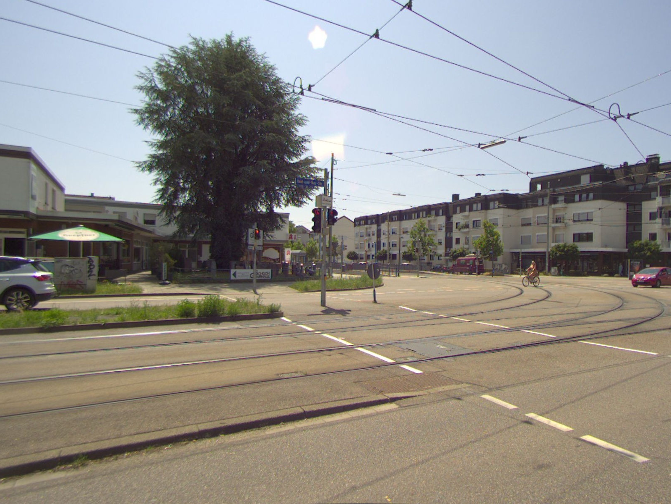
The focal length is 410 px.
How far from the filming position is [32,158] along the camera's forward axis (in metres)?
24.5

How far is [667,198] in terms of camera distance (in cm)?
5015

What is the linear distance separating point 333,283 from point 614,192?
51.2m

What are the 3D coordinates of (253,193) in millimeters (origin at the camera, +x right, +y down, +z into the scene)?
(-6069, -4161, 31463)

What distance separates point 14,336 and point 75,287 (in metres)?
4.90

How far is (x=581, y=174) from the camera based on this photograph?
59.4 meters

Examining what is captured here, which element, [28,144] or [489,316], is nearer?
[489,316]

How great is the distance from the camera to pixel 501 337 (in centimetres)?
835

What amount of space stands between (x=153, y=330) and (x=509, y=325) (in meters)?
8.11

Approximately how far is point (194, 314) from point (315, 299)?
5758 mm

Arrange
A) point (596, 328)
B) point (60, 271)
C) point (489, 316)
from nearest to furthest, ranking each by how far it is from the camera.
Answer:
point (596, 328), point (489, 316), point (60, 271)

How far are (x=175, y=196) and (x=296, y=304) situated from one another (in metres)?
23.9

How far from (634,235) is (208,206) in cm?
5626

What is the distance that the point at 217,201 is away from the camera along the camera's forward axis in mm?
34372

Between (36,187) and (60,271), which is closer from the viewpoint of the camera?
(60,271)

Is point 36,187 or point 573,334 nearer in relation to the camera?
point 573,334

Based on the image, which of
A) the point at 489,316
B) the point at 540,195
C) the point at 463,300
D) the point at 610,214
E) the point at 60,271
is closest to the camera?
the point at 489,316

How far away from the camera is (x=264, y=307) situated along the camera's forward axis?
11.6 metres

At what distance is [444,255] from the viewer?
77.2 metres

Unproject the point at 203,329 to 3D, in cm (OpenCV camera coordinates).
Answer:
(-288, 162, 929)

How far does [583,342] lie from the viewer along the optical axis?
25.9ft

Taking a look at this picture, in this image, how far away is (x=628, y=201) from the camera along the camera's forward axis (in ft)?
184

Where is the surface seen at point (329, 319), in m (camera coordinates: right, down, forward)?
(-0.13, 1.68, 10.67)
